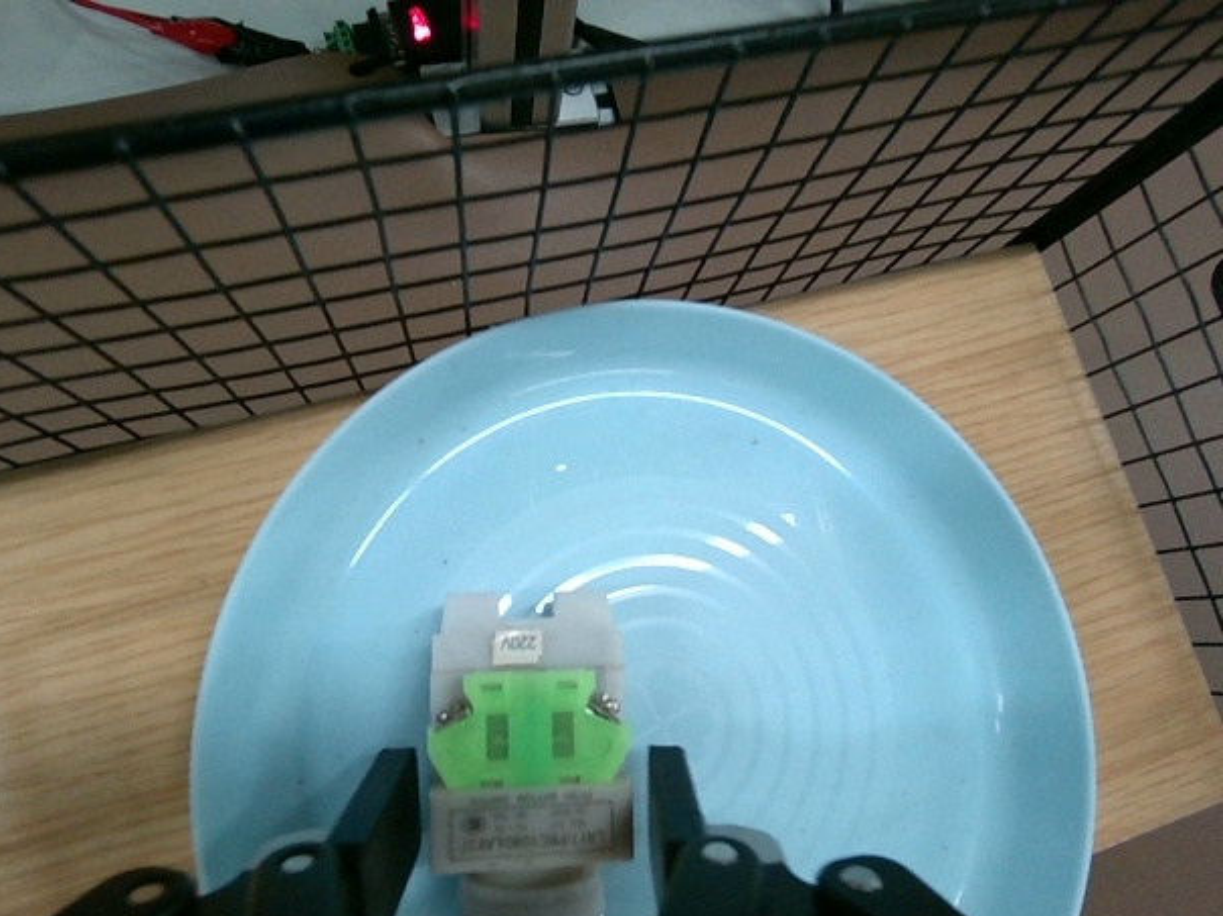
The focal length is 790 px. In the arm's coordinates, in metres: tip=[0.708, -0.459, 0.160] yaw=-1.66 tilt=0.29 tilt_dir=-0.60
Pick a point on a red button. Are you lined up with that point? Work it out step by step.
Red button: at (530, 739)
Spot straight below the gripper: (533, 790)
Offset right in the picture ≈ -0.002 m
Offset up in the picture ≈ 0.014 m
Picture right, in the arm's axes = (cos(yaw), sin(yaw)) = (cos(-1.66), sin(-1.66)) = (-0.089, -0.996)
Picture up, in the arm's axes = (-sin(yaw), cos(yaw)) = (0.996, -0.089)
Move = offset right × picture right + offset up × picture up = -0.002 × (-0.089, -0.996) + 0.014 × (0.996, -0.089) = (0.014, 0.001) m
Target = tip + move = (0.708, -0.459) + (0.014, 0.001) = (0.722, -0.458) m
Distance to move = √(0.014² + 0.001²) = 0.014 m
Lined up (within 0.02 m)? 0.014 < 0.02, so yes
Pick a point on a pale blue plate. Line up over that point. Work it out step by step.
Pale blue plate: at (837, 607)
Spot straight below the gripper: (533, 790)
Offset right in the picture ≈ 0.072 m
Offset up in the picture ≈ 0.037 m
Picture right, in the arm's axes = (cos(yaw), sin(yaw)) = (cos(-1.66), sin(-1.66)) = (-0.089, -0.996)
Picture up, in the arm's axes = (-sin(yaw), cos(yaw)) = (0.996, -0.089)
Move = offset right × picture right + offset up × picture up = 0.072 × (-0.089, -0.996) + 0.037 × (0.996, -0.089) = (0.030, -0.075) m
Target = tip + move = (0.708, -0.459) + (0.030, -0.075) = (0.738, -0.534) m
Distance to move = √(0.030² + (-0.075)²) = 0.081 m
Lined up to begin with (within 0.02 m)? 0.081 ≥ 0.02, so no
